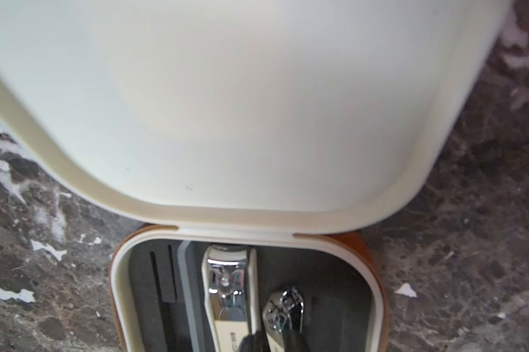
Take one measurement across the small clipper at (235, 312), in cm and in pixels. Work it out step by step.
Physical span ≈ 2.0 cm
Edge pixels: (207, 314), (258, 311)
Span in pixels = √((258 - 207)² + (314 - 311)²) = 51 px
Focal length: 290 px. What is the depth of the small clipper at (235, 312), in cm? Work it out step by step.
Depth = focal length × physical span / span in pixels = 290 × 2.0 / 51 = 11.4 cm
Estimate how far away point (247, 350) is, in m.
0.08
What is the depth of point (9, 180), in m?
0.13
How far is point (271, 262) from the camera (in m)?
0.11
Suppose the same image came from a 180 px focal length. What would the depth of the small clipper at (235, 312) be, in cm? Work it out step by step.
Depth = focal length × physical span / span in pixels = 180 × 2.0 / 51 = 7.1 cm
